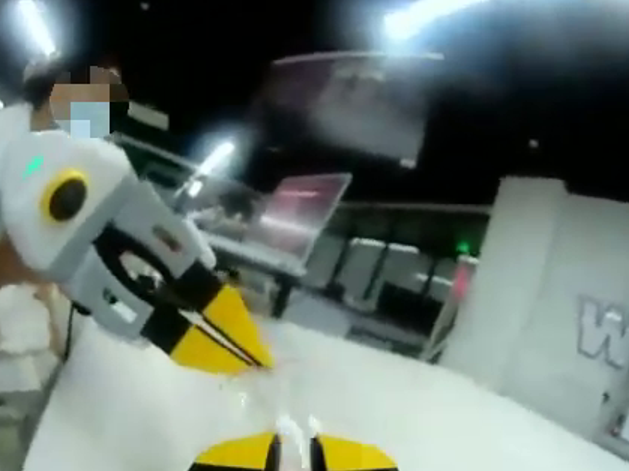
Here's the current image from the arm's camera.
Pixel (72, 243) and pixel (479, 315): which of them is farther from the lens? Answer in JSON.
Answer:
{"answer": "pixel (479, 315)"}
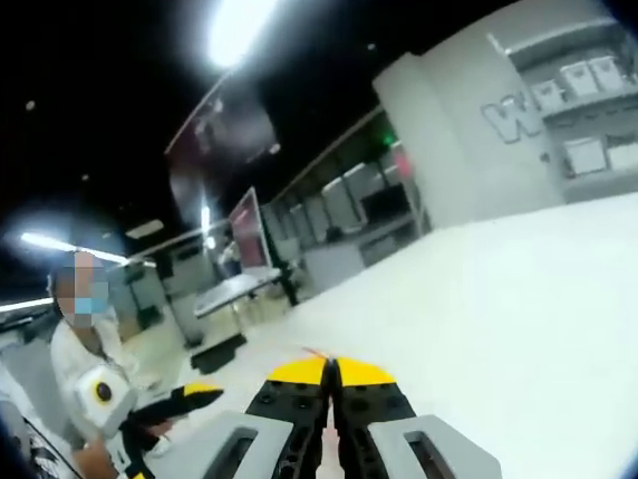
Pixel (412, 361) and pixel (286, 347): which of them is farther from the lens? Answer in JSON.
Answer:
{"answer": "pixel (286, 347)"}
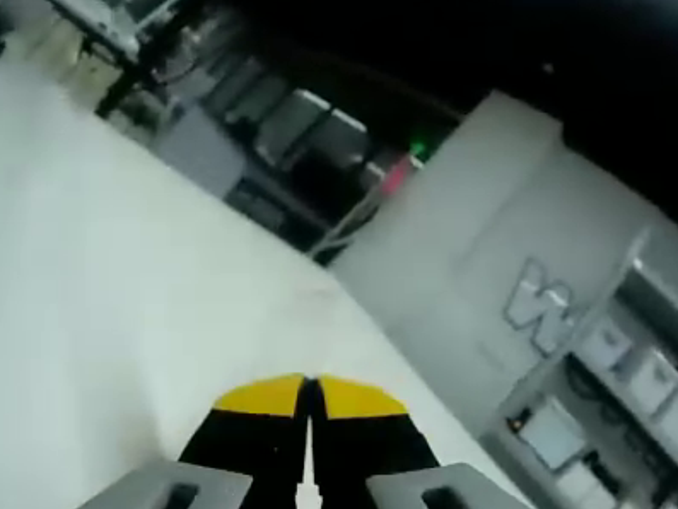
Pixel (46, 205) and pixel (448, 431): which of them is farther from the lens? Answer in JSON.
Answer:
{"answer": "pixel (448, 431)"}
